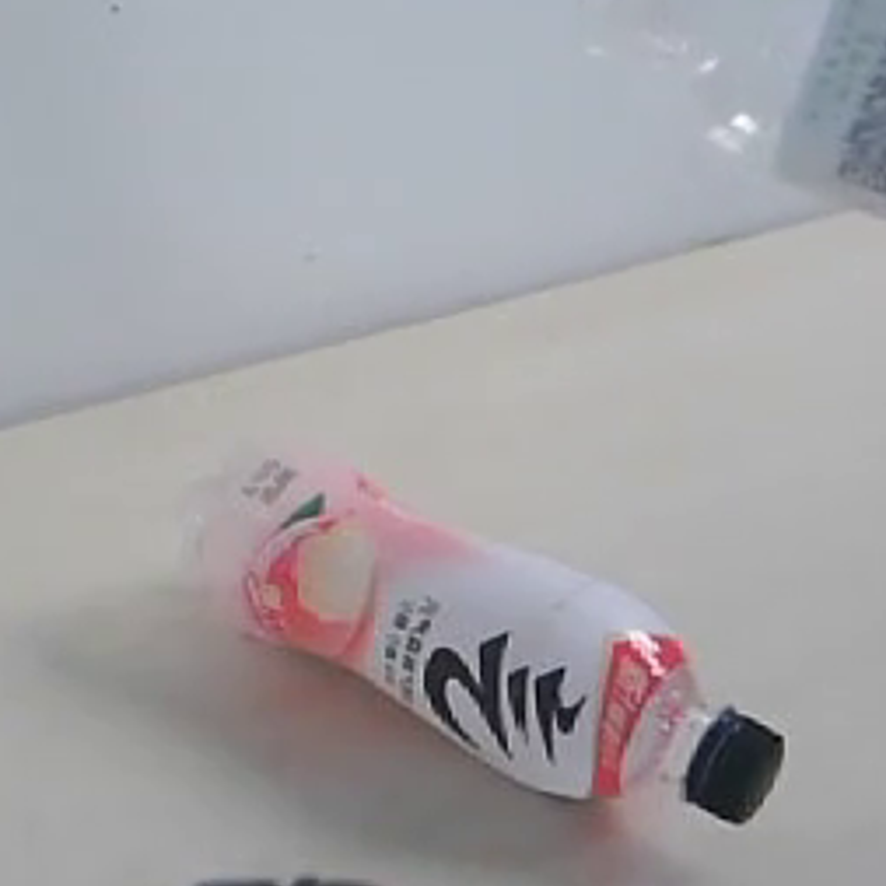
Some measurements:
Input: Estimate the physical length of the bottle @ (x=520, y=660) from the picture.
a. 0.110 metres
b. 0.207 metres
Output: b.
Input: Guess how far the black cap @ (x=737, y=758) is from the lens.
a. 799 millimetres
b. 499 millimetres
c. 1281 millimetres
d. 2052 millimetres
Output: b.
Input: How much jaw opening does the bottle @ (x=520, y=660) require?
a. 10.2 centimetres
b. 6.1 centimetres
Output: b.
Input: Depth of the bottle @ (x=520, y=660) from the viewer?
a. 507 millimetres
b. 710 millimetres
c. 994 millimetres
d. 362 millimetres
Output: a.
